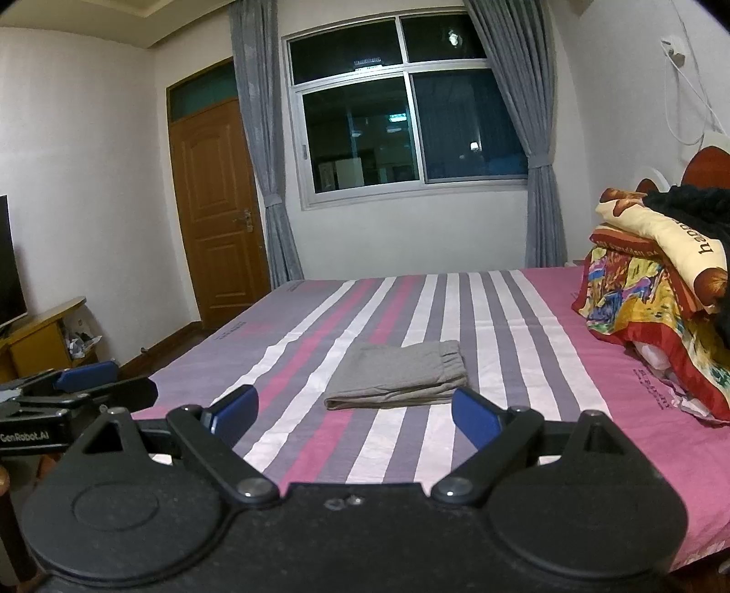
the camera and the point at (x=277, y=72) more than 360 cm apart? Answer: No
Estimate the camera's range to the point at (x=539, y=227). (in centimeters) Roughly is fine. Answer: 190 cm
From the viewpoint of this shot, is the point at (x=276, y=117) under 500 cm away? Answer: Yes
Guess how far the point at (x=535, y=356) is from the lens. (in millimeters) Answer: 733 mm
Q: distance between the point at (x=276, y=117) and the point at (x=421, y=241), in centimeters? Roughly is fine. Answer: 135 cm
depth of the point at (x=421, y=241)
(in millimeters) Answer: 2204 mm
